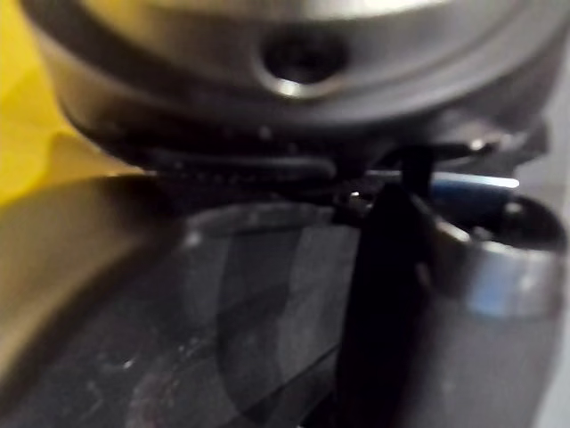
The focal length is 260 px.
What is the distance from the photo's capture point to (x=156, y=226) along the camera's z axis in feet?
0.264

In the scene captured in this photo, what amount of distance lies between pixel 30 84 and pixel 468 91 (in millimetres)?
113

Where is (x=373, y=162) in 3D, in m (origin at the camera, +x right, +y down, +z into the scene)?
(0.019, -0.016, 0.065)

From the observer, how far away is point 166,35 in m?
0.053

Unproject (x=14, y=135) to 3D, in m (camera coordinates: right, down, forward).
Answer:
(-0.071, -0.023, 0.065)

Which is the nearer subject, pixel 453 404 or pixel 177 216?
pixel 453 404

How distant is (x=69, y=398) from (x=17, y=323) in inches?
0.86

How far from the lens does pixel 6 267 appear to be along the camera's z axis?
6.2 cm

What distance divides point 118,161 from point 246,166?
0.039 meters

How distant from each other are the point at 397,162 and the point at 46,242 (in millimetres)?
91

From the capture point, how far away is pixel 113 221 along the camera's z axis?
0.250 ft

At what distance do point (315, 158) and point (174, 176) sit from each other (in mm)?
37

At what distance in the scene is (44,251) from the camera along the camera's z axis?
0.222 ft

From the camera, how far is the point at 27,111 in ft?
0.214

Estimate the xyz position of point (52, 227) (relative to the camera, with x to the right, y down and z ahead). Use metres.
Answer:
(-0.064, 0.000, 0.069)

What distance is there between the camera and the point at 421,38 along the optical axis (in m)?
0.057

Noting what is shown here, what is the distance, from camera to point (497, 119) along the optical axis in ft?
0.239

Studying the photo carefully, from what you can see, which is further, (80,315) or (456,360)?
(80,315)

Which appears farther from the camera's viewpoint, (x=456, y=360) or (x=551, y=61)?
(x=551, y=61)

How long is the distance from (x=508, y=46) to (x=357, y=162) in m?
0.048

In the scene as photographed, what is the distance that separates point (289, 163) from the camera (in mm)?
61
